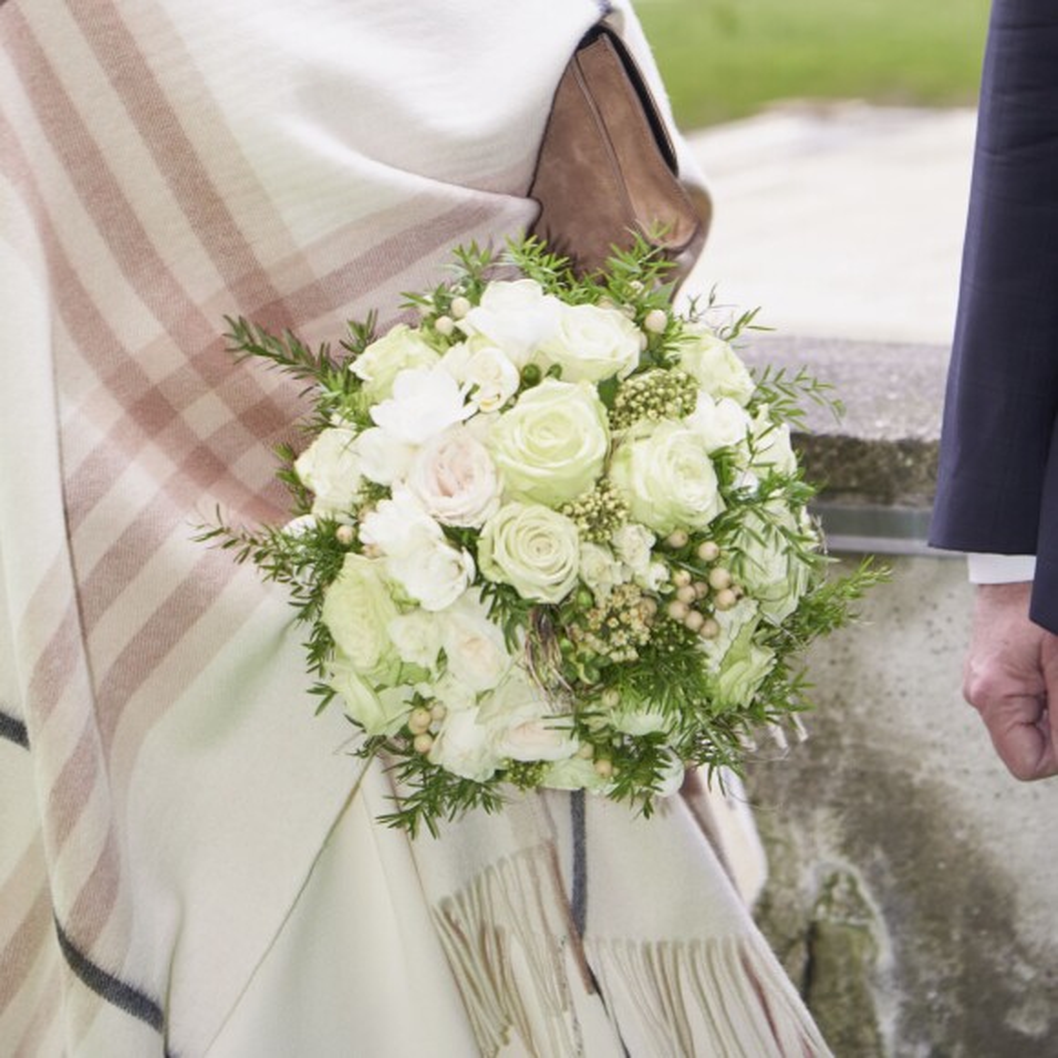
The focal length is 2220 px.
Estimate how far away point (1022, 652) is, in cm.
107.6
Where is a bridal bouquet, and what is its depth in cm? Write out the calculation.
Pixel: (549, 537)
Edge pixels: (232, 329), (801, 701)
Span in the image = √((801 − 232)² + (701 − 329)²) = 680 px
True span ≈ 29.8 cm
Distance = focal length × true span ÷ span in the image = 2220 × 29.8 ÷ 680 = 97.3 cm
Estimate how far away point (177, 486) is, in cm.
107.7
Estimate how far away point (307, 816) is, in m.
1.085
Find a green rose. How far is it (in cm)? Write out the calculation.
Pixel: (363, 617)
Edge pixels: (351, 553), (376, 683)
Span in the image = √((376 − 351)² + (683 − 553)²) = 132 px
True span ≈ 5.8 cm
Distance = focal length × true span ÷ span in the image = 2220 × 5.8 ÷ 132 = 97.5 cm
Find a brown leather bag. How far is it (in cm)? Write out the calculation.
Pixel: (611, 165)
Edge pixels: (582, 41), (674, 280)
Span in the image = √((674 − 582)² + (280 − 41)²) = 256 px
True span ≈ 13.2 cm
Distance = focal length × true span ÷ span in the image = 2220 × 13.2 ÷ 256 = 114.5 cm
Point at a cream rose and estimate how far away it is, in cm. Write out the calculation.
Pixel: (551, 442)
Edge pixels: (517, 498), (588, 383)
Span in the image = √((588 − 517)² + (498 − 383)²) = 135 px
True span ≈ 5.7 cm
Distance = focal length × true span ÷ span in the image = 2220 × 5.7 ÷ 135 = 93.7 cm
